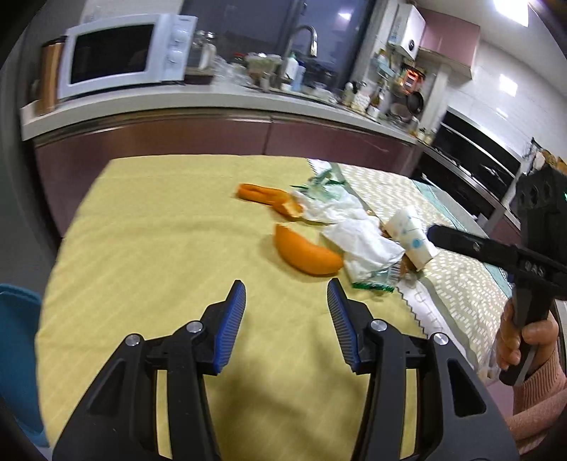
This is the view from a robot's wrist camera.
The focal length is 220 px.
[request] I need to know: is the point at <433, 149> nearer the camera than the curved orange fruit peel at pixel <305, 252> is? Write 1 for yes and 0 for no.
[reply] 0
[request] I'd like to know the distance between the curved orange fruit peel at pixel <305, 252> and the torn green-and-white plastic wrapper at pixel <374, 282>. Round it.
[reply] Approx. 8 centimetres
[request] What distance separates the tabletop at pixel <152, 227> from the camera? Round it.
[reply] Approx. 19 centimetres
[request] Can you tell how far the torn green-and-white plastic wrapper at pixel <374, 282> is from the camera? Round it.
[reply] Approx. 21 centimetres
